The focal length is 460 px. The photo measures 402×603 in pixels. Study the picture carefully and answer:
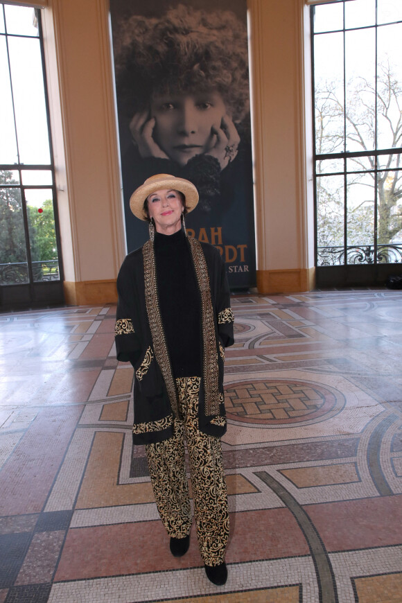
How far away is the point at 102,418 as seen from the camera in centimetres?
352

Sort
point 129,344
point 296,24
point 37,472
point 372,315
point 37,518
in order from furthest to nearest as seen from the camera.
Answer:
point 296,24 → point 372,315 → point 37,472 → point 37,518 → point 129,344

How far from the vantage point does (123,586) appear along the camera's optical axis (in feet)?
6.07

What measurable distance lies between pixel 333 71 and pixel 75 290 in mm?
7038

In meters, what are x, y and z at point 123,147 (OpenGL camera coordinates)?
(-1.55, 3.06, -9.20)

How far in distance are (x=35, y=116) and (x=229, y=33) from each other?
4.20 meters

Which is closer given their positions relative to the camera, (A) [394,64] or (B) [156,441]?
(B) [156,441]

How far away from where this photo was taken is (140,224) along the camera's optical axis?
9484 mm

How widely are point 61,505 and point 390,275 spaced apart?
9139mm

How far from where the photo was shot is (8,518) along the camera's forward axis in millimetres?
2324

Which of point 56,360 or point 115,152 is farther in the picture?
point 115,152

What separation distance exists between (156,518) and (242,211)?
26.6 ft

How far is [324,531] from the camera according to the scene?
210 cm

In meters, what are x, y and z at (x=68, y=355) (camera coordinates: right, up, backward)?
(-1.59, -0.65, -5.57)

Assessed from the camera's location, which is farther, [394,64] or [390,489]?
[394,64]

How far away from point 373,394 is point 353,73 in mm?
8383

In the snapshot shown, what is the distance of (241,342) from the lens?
570 cm

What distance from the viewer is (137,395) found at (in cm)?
184

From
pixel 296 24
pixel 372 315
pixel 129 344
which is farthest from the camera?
pixel 296 24

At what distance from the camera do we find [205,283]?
1840 mm

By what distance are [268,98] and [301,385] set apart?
711 cm

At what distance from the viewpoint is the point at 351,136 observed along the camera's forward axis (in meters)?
9.89

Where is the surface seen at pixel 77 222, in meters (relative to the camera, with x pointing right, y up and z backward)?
(-2.42, 1.54, -9.07)
